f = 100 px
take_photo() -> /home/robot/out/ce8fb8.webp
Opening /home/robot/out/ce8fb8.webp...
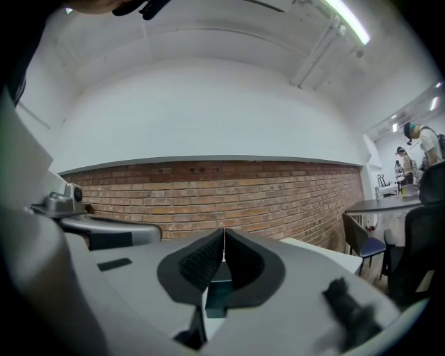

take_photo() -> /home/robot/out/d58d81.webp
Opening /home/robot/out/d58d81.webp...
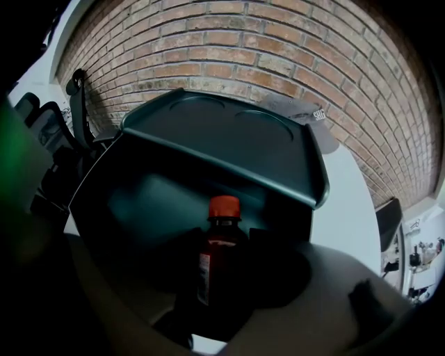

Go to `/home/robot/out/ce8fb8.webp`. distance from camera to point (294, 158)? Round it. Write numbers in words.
Eighty-three centimetres.
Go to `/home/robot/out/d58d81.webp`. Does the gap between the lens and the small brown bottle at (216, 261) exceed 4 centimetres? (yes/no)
Yes.
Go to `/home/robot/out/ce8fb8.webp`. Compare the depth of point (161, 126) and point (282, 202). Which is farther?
Point (282, 202).
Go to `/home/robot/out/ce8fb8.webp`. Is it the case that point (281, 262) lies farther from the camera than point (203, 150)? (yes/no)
No.
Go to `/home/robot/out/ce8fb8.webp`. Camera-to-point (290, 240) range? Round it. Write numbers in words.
Seventy-one centimetres.
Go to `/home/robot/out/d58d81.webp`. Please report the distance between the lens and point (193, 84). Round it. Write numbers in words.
Thirty-three centimetres.
